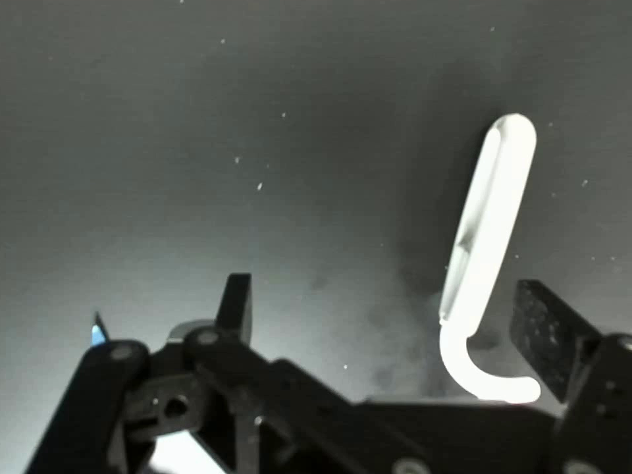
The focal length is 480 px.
Give me the range from the camera to the brush handle near (490, 231).
0.172m
What's the spatial distance between the spot at pixel (602, 437) and the brush handle near (490, 231)?
0.101m
Range to the spot at pixel (490, 348)?
0.227m
Depth check: which is nearer the camera, the spot at pixel (39, 94) or the spot at pixel (543, 388)?
the spot at pixel (39, 94)
How far is the spot at pixel (607, 359) from me, looking through this camera?
0.107m
What depth does the camera see the spot at pixel (465, 393) at?
0.238m
